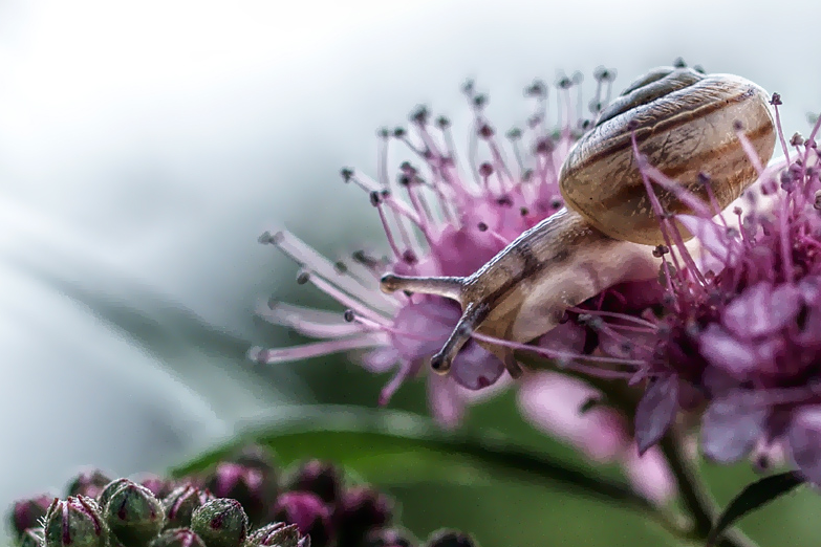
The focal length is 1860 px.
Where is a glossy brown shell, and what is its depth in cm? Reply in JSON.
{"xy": [667, 144], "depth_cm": 6.5}
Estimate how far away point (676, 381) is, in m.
0.063
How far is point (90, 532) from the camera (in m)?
0.063
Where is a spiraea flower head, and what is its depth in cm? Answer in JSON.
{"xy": [760, 312], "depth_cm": 5.9}
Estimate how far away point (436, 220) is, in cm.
7.8
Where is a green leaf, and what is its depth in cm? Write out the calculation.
Location: (407, 451)
Opposite edges: (176, 468), (639, 498)
Span in the image = √((639 − 176)² + (498 − 468)²) = 464 px
Actual span ≈ 1.9 cm
Depth = focal length × actual span ÷ span in the image = 1860 × 1.9 ÷ 464 = 7.6 cm
